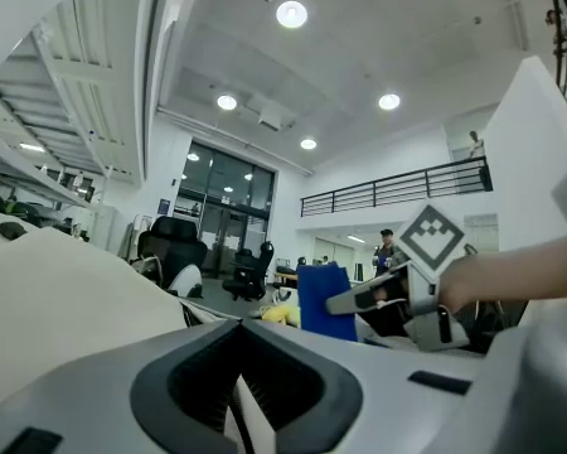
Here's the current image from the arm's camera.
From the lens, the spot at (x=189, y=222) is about 51.4 inches away.
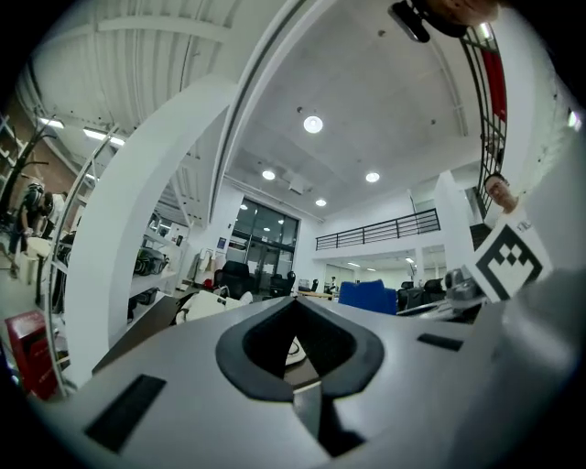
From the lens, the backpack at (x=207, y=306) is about 15.9 inches away.
